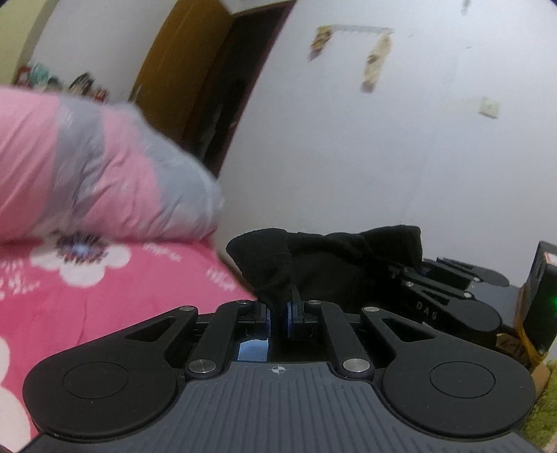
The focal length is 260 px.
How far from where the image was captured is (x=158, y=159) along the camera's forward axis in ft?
2.128

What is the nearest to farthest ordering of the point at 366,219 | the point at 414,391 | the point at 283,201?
the point at 414,391
the point at 366,219
the point at 283,201

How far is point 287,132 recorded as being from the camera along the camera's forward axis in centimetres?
142.2

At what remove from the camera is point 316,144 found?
129.5 centimetres

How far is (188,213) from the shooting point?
25.81 inches

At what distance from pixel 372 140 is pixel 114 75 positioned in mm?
1967

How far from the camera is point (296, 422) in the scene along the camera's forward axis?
43 millimetres

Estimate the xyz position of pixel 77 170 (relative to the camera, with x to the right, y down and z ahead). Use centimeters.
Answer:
(-39.0, -11.5, 38.5)

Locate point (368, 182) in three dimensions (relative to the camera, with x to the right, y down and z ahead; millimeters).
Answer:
(396, -214, 1120)

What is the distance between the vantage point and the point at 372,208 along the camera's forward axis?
1108 millimetres

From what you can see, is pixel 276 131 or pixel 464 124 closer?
pixel 464 124

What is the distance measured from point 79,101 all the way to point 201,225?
1.514 feet

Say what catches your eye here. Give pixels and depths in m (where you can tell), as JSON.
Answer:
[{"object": "black garment", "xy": [334, 261]}, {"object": "pink flowered bed sheet", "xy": [114, 289], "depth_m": 0.391}, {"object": "green light", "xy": [555, 306]}]

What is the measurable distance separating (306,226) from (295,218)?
7.8cm

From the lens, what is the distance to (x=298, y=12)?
1401 millimetres

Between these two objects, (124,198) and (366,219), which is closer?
(124,198)

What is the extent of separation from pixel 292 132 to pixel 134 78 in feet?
4.812

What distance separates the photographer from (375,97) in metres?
1.091
